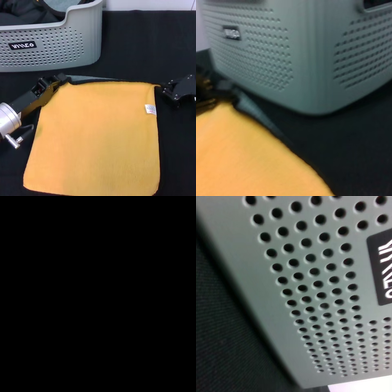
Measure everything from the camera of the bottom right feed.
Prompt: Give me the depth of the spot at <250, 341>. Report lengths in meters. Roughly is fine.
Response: Maybe 0.21 m.

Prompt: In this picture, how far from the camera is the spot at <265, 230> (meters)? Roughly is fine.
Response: 0.14 m, roughly.

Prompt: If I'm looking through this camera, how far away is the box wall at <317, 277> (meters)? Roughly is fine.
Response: It's about 0.16 m away.

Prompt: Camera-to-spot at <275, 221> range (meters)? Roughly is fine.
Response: Roughly 0.13 m from the viewpoint.

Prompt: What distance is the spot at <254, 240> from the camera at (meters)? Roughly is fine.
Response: Close to 0.14 m.

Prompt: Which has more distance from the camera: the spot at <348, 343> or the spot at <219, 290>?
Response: That would be the spot at <348, 343>.

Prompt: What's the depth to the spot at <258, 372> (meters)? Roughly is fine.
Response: Estimated at 0.21 m.

